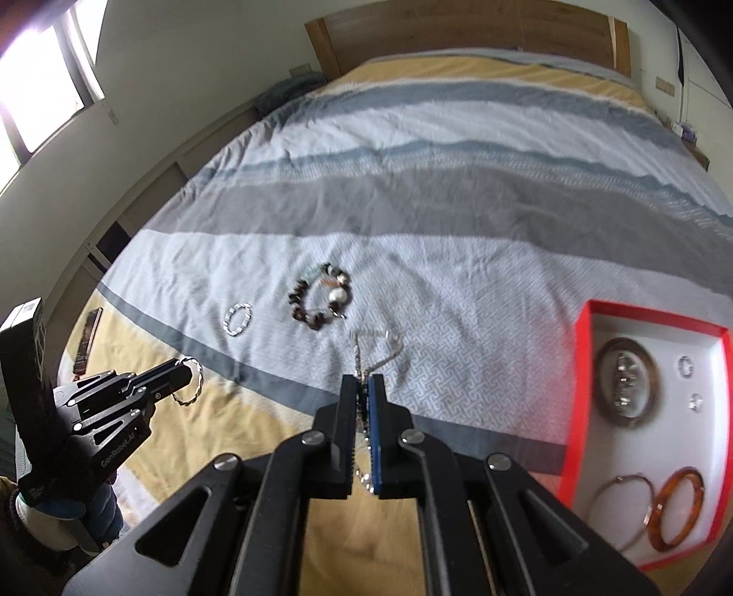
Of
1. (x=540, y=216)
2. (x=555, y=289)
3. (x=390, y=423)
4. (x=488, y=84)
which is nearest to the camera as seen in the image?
(x=390, y=423)

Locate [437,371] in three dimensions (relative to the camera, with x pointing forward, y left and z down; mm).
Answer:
(202, -56, 47)

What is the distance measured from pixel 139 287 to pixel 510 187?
0.627 metres

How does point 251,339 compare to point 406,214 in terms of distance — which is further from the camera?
point 406,214

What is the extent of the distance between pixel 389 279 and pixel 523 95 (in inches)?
32.39

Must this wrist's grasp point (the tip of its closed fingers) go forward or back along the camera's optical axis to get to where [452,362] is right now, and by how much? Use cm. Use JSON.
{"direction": "forward", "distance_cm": 7.3}

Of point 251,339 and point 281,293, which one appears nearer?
point 251,339

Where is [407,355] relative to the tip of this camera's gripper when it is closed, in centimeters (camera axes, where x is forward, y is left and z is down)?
(8.8, -3.4, 0.0)

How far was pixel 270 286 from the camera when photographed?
1.019 feet

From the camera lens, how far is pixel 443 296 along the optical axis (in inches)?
9.45

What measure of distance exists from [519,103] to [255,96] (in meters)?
1.665

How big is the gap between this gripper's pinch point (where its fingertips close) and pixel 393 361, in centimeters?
9.2

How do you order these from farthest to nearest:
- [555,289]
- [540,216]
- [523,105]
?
[523,105]
[540,216]
[555,289]

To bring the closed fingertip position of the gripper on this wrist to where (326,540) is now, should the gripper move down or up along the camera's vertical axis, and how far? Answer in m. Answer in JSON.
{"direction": "down", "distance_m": 0.126}

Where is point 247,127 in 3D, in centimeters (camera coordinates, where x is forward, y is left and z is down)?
(142.7, 73.9, -116.5)

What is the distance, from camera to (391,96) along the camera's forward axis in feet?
2.402

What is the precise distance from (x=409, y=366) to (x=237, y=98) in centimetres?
190.9

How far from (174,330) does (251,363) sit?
154 millimetres

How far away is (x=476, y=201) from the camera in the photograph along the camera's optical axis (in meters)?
0.299

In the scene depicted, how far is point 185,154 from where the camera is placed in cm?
111.8

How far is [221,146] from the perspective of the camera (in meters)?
1.314

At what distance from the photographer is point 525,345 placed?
0.195m

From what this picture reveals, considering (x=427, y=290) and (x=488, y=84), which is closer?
(x=427, y=290)

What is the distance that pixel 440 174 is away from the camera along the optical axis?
13.85 inches

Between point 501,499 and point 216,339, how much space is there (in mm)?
315

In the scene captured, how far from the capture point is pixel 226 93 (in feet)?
3.881

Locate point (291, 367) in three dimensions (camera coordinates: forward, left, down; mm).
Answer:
(242, 63, 53)
